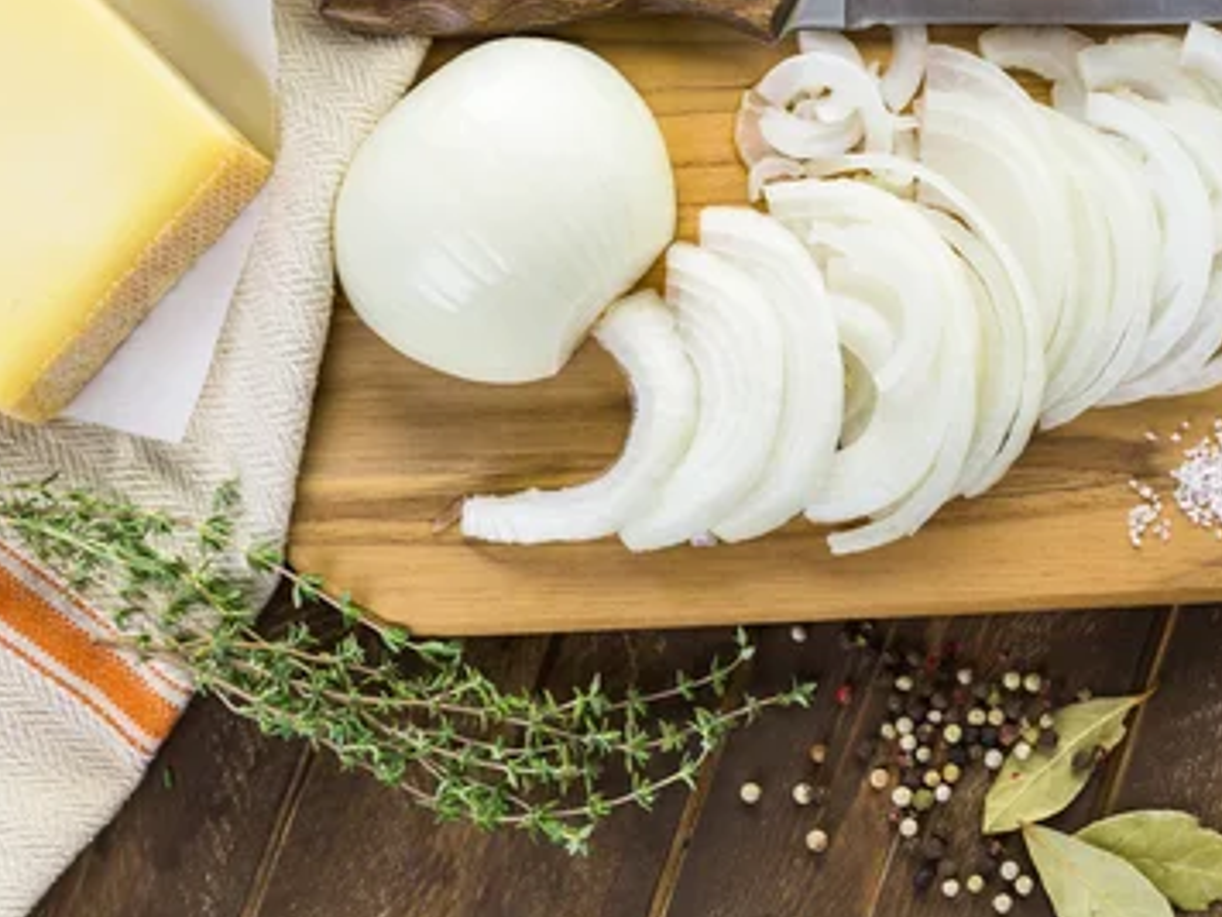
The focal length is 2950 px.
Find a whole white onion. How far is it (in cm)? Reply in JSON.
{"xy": [506, 211], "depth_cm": 65.4}
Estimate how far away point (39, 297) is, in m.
0.67
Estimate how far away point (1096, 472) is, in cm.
67.9
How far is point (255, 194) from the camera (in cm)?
68.1
